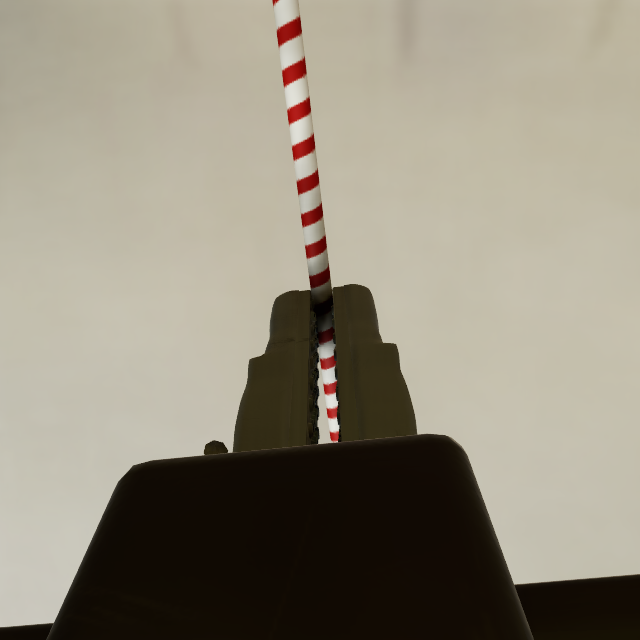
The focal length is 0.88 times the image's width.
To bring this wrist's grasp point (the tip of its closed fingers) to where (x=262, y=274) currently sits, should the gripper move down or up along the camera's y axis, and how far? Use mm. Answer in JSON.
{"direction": "up", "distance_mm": 21}

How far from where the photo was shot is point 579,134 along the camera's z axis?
0.250 metres

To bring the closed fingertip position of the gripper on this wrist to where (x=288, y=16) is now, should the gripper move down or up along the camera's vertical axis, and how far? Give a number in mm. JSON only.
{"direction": "up", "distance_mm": 68}

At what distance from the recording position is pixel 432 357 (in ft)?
0.884

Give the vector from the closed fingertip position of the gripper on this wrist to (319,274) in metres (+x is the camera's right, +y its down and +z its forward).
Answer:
(-0.002, -0.011, -0.012)

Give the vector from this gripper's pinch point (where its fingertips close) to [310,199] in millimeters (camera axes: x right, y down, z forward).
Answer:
(-4, -30, -20)

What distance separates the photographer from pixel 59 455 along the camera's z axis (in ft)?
1.043

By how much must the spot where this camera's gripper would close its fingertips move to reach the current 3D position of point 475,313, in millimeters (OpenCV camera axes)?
(71, -1, 95)

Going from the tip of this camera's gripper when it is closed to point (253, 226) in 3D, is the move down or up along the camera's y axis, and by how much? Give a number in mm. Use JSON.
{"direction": "up", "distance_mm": 45}

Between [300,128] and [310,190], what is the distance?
1.6 centimetres

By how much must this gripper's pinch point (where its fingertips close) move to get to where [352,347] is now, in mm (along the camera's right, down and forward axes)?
(6, 8, -40)

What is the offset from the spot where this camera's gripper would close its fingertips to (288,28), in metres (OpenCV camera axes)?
(-0.009, -0.066, -0.037)

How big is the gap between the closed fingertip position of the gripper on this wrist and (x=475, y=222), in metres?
0.125

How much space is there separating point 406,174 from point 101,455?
0.221 m

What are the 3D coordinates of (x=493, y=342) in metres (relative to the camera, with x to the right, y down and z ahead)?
(0.081, 0.010, 0.263)

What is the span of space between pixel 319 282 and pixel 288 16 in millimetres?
66

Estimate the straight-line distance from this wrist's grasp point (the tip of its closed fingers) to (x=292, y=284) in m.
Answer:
0.116

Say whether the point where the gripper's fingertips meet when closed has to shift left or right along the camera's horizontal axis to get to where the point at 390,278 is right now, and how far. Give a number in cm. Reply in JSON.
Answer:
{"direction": "right", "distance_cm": 3.3}

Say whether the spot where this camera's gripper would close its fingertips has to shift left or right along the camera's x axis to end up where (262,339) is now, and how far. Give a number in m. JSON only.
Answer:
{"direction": "left", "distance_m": 0.031}

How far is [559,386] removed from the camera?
258mm
